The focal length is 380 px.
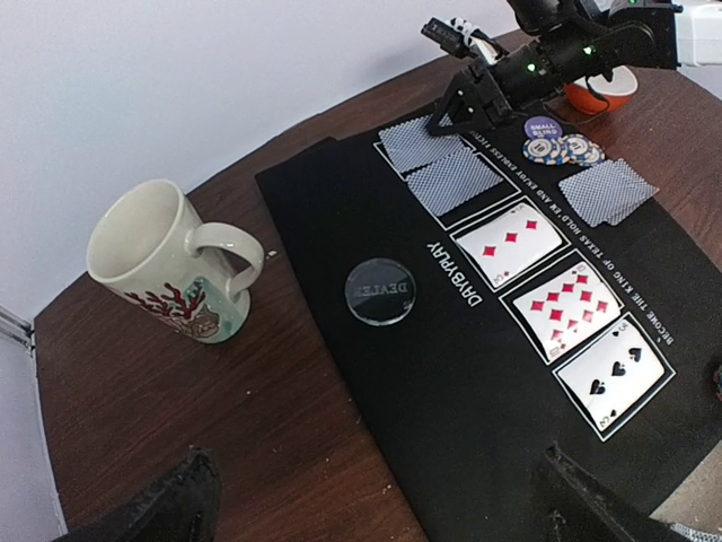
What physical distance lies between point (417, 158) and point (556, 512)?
0.374 metres

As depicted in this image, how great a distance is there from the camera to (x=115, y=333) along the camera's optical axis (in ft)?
1.183

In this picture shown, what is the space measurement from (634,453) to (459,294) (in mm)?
199

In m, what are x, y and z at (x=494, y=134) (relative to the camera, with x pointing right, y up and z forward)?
(0.144, 0.173, 0.408)

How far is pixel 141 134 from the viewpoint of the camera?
374mm

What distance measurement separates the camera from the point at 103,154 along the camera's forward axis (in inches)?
14.07

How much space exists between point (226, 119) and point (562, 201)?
40.6 centimetres

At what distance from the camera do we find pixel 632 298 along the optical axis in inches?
11.24

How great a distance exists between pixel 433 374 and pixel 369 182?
0.210m

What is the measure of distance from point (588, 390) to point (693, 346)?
0.122 meters

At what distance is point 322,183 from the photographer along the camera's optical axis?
15.59 inches

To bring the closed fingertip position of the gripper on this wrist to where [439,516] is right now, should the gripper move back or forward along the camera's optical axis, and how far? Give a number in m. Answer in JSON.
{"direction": "forward", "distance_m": 0.136}

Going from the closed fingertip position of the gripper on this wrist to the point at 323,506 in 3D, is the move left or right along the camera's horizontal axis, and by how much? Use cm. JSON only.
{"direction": "left", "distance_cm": 3.8}

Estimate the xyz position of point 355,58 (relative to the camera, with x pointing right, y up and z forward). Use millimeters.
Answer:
(-22, 308, 460)

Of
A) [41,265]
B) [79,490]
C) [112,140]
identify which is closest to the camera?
[79,490]

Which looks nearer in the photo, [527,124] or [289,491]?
[289,491]

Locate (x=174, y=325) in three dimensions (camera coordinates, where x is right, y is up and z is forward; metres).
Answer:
(-0.166, -0.036, 0.289)

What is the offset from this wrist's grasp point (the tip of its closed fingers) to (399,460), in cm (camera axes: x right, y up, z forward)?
(1.9, -7.7, 16.3)

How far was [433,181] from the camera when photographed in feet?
1.242

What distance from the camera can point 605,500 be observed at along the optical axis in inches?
2.37

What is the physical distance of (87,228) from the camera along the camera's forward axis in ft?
1.322

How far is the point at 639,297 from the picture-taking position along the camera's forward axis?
28.4 centimetres

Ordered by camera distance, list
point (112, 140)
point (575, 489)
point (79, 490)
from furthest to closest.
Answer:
point (112, 140), point (79, 490), point (575, 489)

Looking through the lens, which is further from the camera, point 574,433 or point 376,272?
point 376,272

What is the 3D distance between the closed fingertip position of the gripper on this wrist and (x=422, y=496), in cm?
18.0

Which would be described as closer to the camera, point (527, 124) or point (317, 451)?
point (317, 451)

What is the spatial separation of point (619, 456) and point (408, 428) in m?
0.167
